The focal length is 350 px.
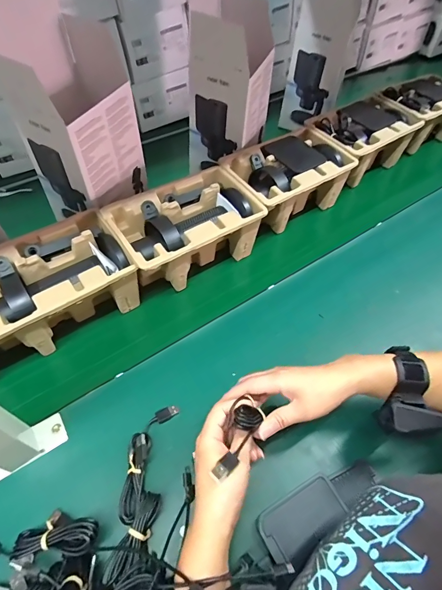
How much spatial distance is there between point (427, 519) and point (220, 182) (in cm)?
52.1

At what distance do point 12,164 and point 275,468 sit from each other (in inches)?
29.31

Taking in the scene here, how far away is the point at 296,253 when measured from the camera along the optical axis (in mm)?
701

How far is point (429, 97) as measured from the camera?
0.806m

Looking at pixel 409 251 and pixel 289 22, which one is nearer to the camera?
pixel 409 251

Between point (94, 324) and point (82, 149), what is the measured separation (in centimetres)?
26.4

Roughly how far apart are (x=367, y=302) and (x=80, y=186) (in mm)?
501

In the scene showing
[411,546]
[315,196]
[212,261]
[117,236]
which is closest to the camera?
[411,546]

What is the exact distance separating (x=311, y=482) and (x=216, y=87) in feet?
2.005

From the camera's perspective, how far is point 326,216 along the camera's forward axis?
735 mm

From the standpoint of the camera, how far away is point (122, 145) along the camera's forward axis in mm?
568

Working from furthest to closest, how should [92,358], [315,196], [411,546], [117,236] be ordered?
[315,196]
[92,358]
[117,236]
[411,546]

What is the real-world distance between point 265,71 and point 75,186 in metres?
0.399

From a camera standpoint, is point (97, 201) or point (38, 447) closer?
point (38, 447)

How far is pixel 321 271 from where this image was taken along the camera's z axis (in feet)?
1.992

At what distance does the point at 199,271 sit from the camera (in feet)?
2.004

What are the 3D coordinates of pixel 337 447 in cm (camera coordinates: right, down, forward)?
(14.7, 19.2, 44.4)

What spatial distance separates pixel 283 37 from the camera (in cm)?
90.0

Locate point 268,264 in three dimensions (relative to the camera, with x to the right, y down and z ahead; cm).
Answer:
(9.4, -6.2, 68.7)

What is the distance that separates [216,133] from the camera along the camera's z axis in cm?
65.3

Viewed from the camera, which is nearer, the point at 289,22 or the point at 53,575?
the point at 53,575

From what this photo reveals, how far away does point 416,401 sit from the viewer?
384 mm

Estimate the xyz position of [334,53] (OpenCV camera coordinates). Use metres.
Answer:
(0.247, -0.528, 0.742)
